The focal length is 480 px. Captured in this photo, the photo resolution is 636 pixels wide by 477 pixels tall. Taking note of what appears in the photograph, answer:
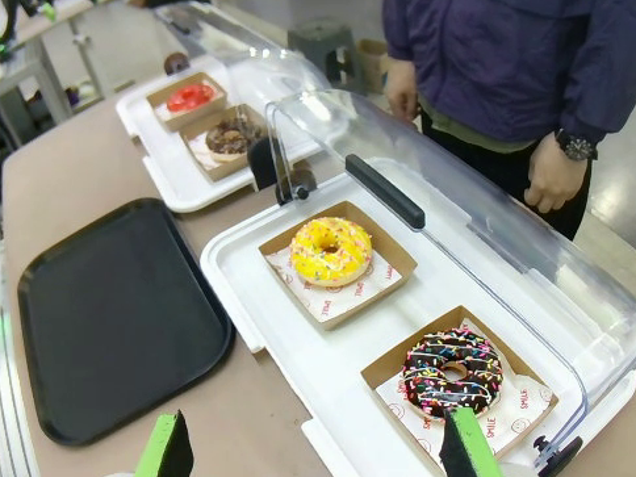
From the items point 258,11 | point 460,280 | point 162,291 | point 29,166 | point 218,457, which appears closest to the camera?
point 218,457

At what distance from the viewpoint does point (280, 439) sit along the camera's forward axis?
0.429 m

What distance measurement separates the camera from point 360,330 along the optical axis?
497 millimetres

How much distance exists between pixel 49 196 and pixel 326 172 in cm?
51.9

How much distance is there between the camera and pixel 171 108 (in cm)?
85.2

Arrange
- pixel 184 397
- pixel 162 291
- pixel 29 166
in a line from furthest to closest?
pixel 29 166
pixel 162 291
pixel 184 397

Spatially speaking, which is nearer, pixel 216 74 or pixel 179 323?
pixel 179 323

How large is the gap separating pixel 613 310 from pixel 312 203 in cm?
40.8

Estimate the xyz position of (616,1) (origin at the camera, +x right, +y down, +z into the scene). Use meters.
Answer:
(0.342, -0.285, 0.430)

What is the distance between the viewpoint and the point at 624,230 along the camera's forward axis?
63.84 inches

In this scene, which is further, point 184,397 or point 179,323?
point 179,323

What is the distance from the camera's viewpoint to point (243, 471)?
41.1cm

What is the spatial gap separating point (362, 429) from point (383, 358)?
0.071m

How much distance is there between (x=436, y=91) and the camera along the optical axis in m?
0.718

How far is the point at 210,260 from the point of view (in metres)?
0.575

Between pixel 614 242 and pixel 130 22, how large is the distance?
3.554 meters

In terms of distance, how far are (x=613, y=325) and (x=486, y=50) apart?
440 millimetres

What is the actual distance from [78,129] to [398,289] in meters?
0.807

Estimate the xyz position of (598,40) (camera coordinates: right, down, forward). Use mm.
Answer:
(328, -244, 464)

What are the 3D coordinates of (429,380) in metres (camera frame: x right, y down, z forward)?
(0.099, 0.127, 0.405)

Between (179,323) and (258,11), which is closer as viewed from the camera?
(179,323)

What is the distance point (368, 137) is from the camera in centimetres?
43.4

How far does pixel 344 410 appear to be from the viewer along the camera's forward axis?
0.437m
